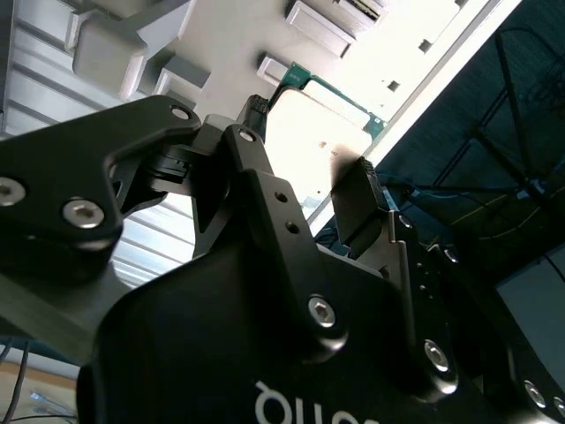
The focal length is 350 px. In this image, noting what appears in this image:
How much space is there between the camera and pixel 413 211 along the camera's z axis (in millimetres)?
1399

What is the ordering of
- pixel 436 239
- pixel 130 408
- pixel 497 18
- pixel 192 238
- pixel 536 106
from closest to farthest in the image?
pixel 130 408
pixel 497 18
pixel 192 238
pixel 536 106
pixel 436 239

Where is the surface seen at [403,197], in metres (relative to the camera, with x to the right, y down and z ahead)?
(0.478, -0.052, 1.366)

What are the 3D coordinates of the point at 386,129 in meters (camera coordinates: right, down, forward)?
(0.103, -0.080, 0.342)

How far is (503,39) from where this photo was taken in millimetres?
1027

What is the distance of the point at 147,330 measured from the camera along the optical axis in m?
0.057

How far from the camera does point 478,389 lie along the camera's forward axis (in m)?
0.085

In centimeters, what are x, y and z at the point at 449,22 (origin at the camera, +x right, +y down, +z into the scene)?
(13.8, -15.4, 28.3)

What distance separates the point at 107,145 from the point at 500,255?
1.809 metres

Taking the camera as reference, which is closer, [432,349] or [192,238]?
[432,349]

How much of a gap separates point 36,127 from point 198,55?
0.187 metres

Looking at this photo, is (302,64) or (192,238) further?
(192,238)

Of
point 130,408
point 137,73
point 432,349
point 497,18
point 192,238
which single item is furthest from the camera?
point 192,238

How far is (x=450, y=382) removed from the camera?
7.1 centimetres

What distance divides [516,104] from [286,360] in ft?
4.003

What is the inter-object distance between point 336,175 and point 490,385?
0.097 metres

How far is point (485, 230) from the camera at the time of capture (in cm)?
146.7

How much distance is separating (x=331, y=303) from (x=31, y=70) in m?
0.367

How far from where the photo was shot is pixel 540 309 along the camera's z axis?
1089 mm

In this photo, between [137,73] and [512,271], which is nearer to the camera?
[137,73]

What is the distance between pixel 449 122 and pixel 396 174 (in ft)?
0.831

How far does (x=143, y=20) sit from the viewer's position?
189mm

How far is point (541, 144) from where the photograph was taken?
4.056 ft
